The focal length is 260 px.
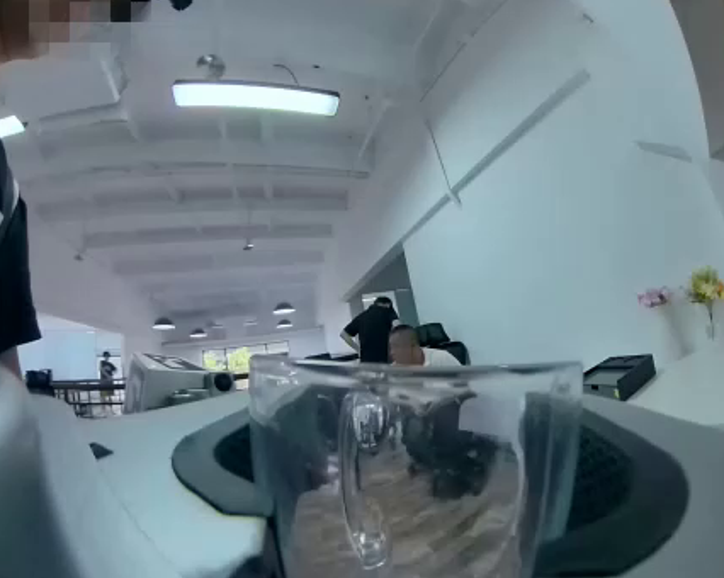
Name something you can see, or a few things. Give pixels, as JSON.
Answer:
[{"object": "upright glass cup", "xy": [410, 514]}]

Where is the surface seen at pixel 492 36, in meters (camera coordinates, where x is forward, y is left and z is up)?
(1.069, -0.772, 1.666)

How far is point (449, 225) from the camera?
1925 mm

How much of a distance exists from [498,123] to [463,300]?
1.296 meters

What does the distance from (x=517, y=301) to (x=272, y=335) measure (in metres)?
5.704

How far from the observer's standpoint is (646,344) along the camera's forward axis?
685 mm

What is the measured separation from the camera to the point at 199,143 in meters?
2.496

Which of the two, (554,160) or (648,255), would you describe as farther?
(554,160)

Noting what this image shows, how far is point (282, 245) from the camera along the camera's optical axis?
16.819ft

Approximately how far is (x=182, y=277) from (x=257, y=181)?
3.156 metres

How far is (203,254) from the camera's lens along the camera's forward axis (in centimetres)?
497.0

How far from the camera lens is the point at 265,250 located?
5.277 m

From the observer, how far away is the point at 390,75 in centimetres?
172.9

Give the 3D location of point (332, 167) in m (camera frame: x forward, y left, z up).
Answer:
(2.963, 0.405, 1.462)

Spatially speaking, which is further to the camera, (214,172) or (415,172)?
(214,172)

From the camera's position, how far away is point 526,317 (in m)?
1.337

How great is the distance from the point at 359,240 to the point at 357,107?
1926 millimetres

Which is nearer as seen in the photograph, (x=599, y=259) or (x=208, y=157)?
(x=599, y=259)
